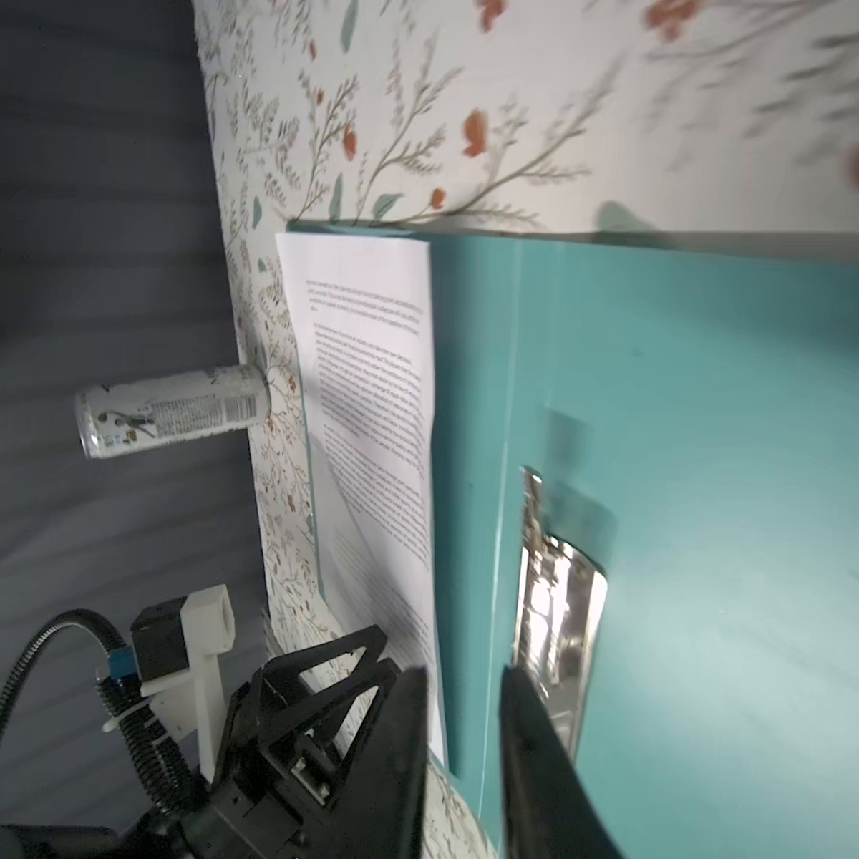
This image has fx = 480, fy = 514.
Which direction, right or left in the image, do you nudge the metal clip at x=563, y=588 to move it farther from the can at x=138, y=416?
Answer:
Right.
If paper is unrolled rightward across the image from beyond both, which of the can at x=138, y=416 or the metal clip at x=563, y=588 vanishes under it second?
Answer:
The metal clip.
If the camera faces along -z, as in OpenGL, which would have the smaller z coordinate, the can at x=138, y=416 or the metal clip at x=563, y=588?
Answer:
The can.
